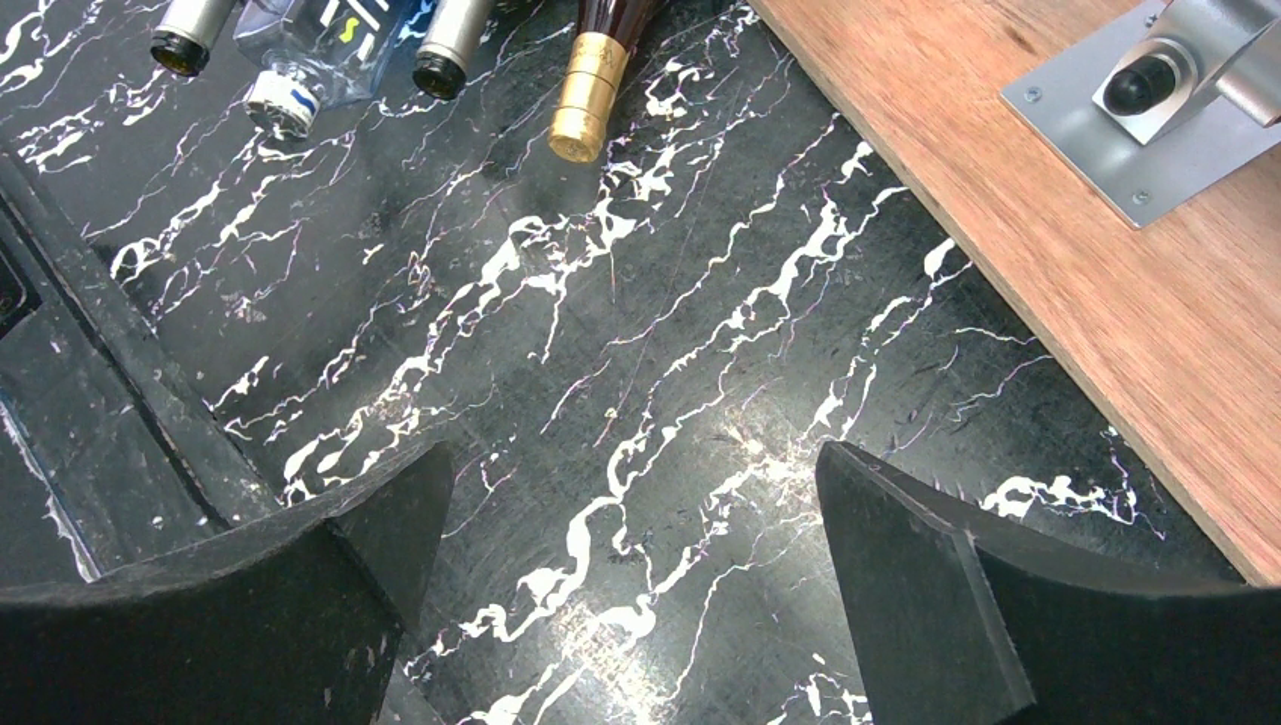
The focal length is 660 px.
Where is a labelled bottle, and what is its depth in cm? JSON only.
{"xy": [450, 38], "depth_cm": 35.9}
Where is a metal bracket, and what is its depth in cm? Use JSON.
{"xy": [1145, 177], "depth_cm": 31.7}
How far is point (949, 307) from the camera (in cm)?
33.0
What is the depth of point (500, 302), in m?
0.372
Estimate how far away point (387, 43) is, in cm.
38.6
